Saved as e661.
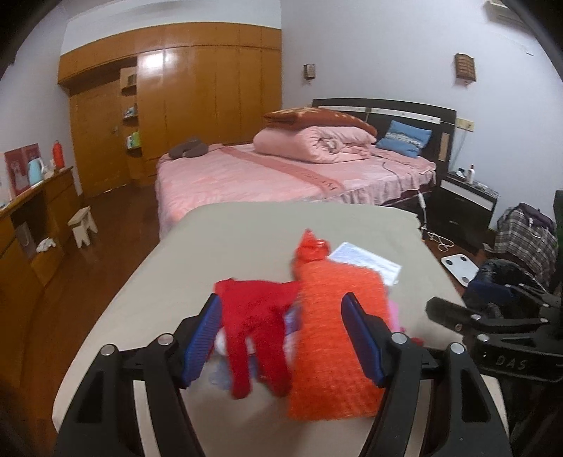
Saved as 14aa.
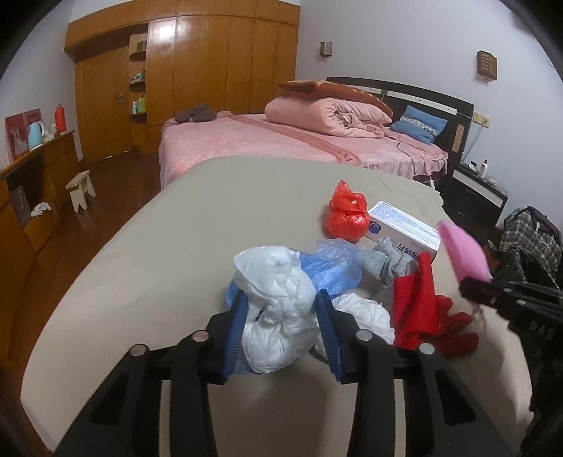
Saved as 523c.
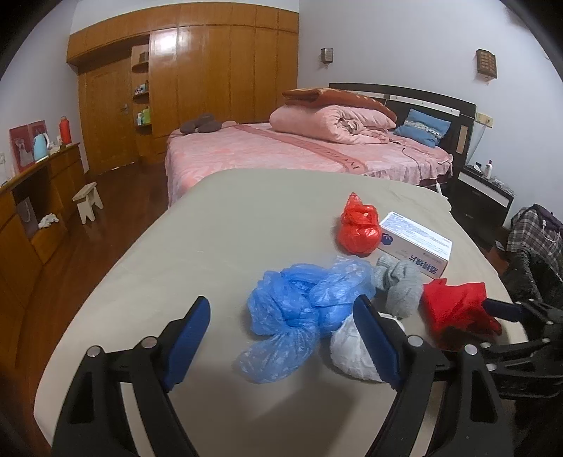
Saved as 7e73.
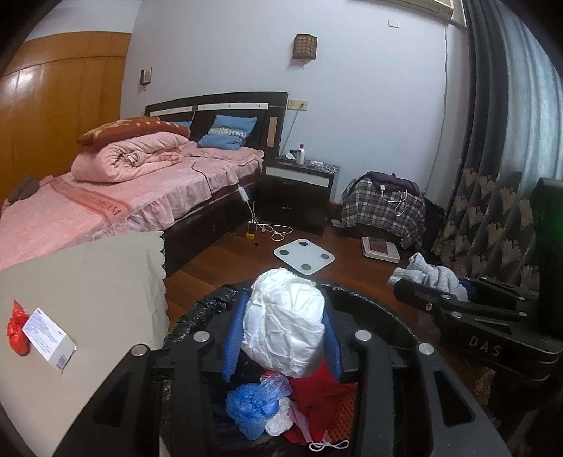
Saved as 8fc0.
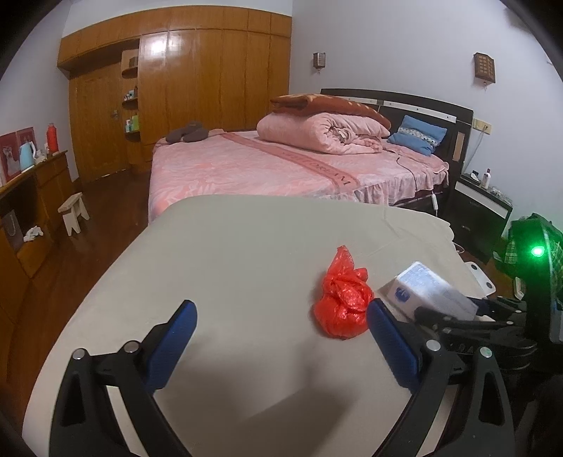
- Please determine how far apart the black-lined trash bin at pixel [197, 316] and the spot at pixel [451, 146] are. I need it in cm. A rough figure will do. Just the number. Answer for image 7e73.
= 189
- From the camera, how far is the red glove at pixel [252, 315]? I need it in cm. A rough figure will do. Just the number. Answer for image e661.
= 17
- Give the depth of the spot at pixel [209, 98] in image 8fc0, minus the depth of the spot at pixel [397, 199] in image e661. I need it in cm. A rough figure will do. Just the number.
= 123
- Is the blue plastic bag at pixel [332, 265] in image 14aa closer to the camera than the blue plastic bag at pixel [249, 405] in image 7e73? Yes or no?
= yes
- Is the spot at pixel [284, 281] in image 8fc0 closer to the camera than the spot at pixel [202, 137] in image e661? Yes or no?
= yes
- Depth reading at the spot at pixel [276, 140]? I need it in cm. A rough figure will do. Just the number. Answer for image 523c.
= 111
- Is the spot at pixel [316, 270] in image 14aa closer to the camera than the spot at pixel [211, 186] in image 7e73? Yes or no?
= yes
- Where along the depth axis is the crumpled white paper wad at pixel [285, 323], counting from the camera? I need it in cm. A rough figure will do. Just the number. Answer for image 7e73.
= 9
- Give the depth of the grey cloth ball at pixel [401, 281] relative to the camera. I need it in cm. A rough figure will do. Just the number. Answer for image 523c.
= 16
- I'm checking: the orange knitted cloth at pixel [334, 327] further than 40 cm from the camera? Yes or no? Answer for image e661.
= no
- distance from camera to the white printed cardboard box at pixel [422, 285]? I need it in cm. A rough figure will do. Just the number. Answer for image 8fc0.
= 19
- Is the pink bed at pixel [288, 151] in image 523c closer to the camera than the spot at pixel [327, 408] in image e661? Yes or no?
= no
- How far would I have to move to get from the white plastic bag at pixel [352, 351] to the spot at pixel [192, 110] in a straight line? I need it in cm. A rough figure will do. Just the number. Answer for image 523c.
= 326
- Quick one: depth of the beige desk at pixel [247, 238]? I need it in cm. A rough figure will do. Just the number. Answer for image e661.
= 41
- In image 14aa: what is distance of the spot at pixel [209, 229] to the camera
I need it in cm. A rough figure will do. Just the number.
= 25
